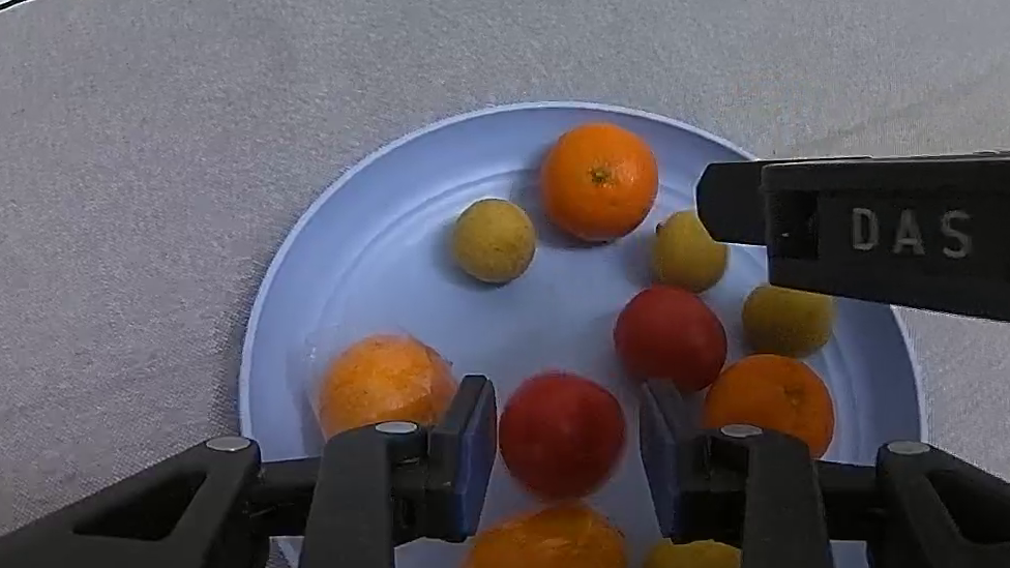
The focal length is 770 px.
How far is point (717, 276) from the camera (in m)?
0.249
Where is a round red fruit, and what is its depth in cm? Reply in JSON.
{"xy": [562, 436], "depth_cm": 14.8}
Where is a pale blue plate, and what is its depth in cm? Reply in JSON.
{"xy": [355, 263], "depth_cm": 23.4}
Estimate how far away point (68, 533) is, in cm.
6.4
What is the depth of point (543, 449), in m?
0.147
